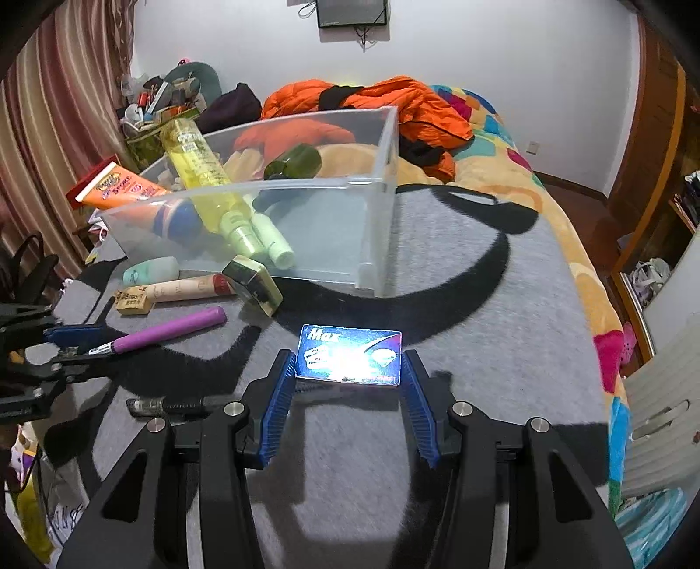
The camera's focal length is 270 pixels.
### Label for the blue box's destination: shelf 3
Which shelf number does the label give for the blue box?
The label gives shelf 3.

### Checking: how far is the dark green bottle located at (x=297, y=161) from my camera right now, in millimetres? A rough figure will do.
231

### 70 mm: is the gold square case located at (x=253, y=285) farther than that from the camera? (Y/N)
Y

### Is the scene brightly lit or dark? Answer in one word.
Bright

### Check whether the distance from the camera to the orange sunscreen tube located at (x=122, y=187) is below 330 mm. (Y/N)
Y

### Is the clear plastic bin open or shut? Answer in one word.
Open

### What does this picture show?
A gripper holds a small blue box above a bed covered with a grey blanket, with a clear plastic bin of bottles and tubes and some scattered small items on it.

